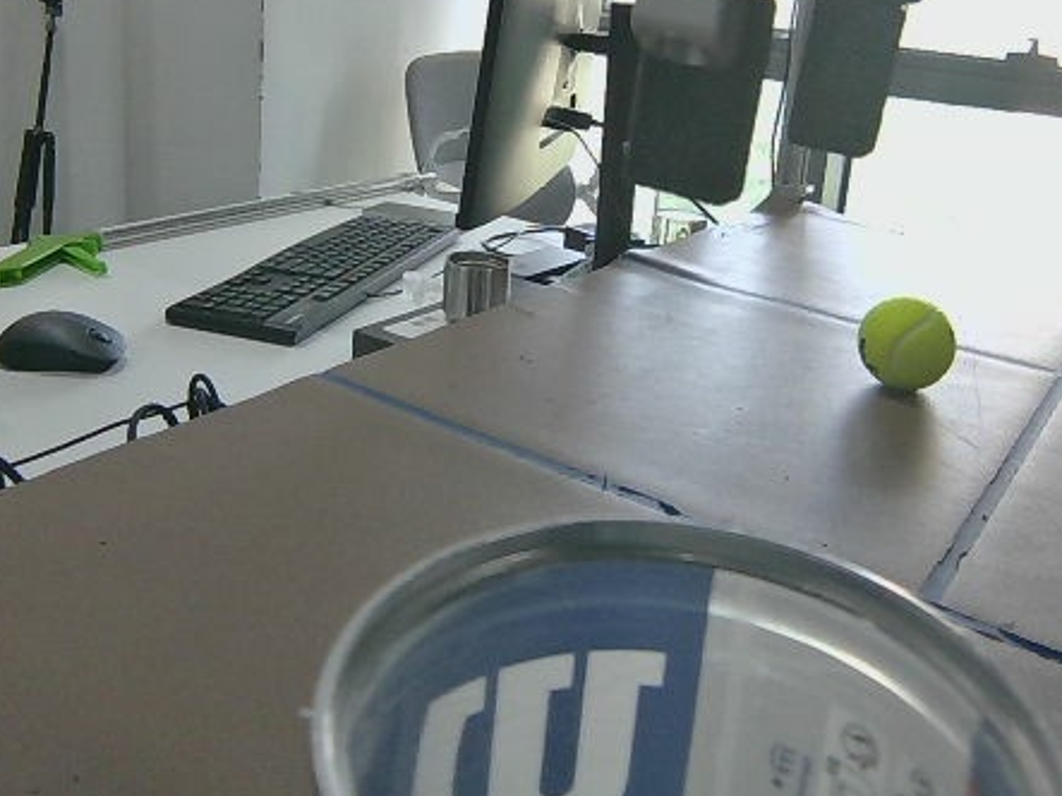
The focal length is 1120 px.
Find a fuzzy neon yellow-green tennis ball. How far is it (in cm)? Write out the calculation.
Location: (907, 344)
Endpoints: (859, 344), (955, 344)
Size in the image = 955 − 859 = 96 px
True size ≈ 6.4 cm
Distance = focal length × true size / size in the image = 1120 × 6.4 / 96 = 74.7 cm
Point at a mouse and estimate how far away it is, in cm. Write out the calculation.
Location: (44, 341)
Endpoints: (58, 369), (60, 309)
Size in the image = √((60 − 58)² + (369 − 309)²) = 60 px
True size ≈ 5.5 cm
Distance = focal length × true size / size in the image = 1120 × 5.5 / 60 = 102.7 cm
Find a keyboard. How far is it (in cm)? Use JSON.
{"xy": [300, 288], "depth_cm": 116.6}
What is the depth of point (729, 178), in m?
0.275
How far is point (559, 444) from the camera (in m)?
0.669
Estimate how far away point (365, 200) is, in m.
1.673
